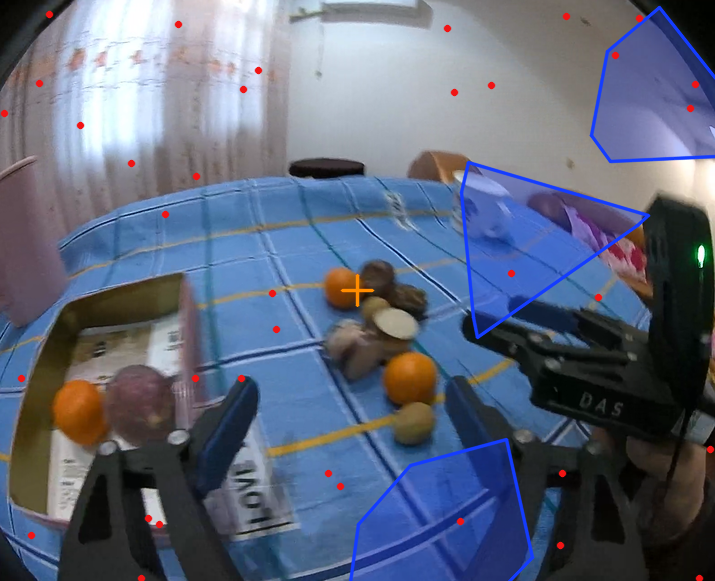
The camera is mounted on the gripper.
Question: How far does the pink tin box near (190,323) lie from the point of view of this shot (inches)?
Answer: 6.6

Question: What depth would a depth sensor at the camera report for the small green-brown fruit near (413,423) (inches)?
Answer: 5.6

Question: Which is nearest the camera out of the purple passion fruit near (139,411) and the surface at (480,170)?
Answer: purple passion fruit near (139,411)

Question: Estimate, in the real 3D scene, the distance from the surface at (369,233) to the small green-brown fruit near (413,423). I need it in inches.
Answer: 12.1

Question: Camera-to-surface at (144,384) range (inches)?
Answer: 4.3

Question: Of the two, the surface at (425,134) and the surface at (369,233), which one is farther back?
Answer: surface at (425,134)

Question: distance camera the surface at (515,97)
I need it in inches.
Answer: 70.4

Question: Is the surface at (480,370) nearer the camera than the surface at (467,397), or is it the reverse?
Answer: surface at (467,397)

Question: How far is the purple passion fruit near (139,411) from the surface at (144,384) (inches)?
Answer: 0.6

